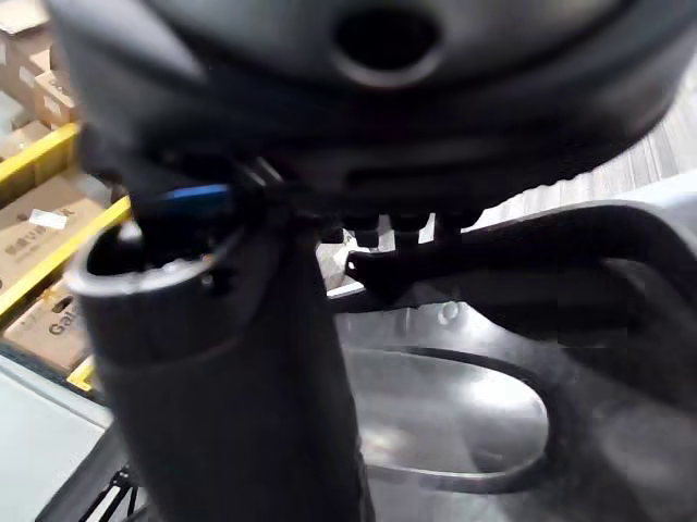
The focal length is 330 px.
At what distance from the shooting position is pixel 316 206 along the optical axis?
0.057 meters

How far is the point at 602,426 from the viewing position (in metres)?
0.125

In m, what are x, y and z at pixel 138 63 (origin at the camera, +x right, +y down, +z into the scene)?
(-0.025, -0.023, 0.037)

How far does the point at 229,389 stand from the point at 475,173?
63 mm

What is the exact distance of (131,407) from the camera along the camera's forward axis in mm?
62

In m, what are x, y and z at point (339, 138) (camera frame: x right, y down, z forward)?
(-0.002, -0.018, 0.045)

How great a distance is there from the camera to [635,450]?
11.3 centimetres

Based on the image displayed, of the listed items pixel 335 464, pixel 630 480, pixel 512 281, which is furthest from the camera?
pixel 512 281

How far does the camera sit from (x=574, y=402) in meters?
0.135

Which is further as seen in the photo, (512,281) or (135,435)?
(512,281)

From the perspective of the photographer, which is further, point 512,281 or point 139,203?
point 512,281

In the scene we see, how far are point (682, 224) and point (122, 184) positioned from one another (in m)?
0.175

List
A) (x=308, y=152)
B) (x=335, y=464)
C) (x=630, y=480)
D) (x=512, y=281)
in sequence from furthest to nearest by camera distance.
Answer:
(x=512, y=281), (x=630, y=480), (x=335, y=464), (x=308, y=152)

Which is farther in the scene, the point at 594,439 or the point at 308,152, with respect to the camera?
the point at 594,439

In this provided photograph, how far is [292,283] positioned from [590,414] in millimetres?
136

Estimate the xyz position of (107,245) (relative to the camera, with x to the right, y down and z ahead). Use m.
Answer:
(-0.048, -0.004, 0.064)

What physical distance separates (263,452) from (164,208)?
2.05 inches

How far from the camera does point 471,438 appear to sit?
5.66 inches

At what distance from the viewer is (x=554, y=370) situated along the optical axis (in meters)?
0.144

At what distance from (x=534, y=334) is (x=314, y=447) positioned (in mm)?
123

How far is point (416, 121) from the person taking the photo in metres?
0.049

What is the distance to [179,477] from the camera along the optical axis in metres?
0.066

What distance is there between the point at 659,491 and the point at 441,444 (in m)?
0.075
